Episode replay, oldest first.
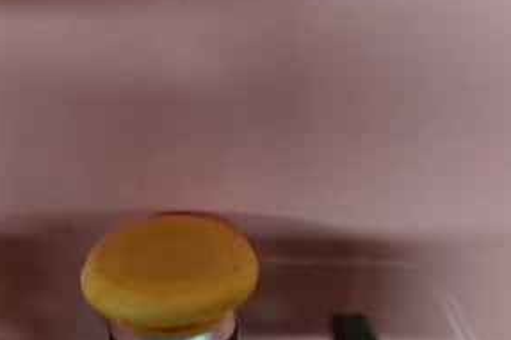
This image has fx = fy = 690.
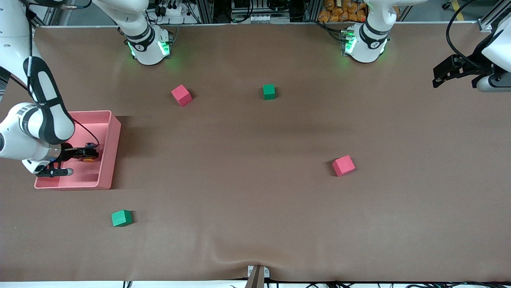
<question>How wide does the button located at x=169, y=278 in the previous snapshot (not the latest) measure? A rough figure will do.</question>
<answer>0.04 meters.</answer>
